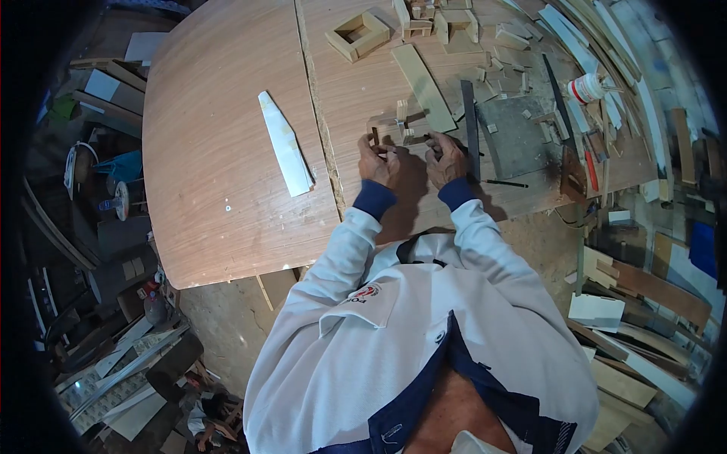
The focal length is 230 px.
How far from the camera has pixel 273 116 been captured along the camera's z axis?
1.596 ft

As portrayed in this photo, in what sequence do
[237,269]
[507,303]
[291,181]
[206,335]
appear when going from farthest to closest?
[206,335], [237,269], [291,181], [507,303]

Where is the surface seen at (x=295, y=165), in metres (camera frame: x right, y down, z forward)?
(-0.188, -0.162, 0.506)

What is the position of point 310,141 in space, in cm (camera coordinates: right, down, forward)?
(-15.4, -22.2, 50.5)

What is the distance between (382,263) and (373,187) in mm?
133

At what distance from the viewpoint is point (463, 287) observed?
0.262 meters

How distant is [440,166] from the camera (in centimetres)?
41.6

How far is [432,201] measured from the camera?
51.5 centimetres

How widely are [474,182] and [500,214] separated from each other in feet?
0.355

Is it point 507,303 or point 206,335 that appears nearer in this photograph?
point 507,303

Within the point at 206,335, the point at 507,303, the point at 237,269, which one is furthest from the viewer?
the point at 206,335

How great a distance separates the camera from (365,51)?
0.439 metres

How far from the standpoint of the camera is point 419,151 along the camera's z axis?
481 millimetres

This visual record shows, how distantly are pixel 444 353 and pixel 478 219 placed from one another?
279 millimetres

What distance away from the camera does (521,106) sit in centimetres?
41.0

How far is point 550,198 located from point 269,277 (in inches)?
45.71

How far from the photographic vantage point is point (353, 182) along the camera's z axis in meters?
0.523

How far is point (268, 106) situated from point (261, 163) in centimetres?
15.1

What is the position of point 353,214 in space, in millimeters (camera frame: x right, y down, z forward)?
(-38, -34, 391)

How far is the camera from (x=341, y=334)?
0.758ft

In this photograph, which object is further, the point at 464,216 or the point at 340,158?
the point at 340,158

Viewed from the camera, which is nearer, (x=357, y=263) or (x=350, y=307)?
(x=350, y=307)

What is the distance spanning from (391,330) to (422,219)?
34.6cm
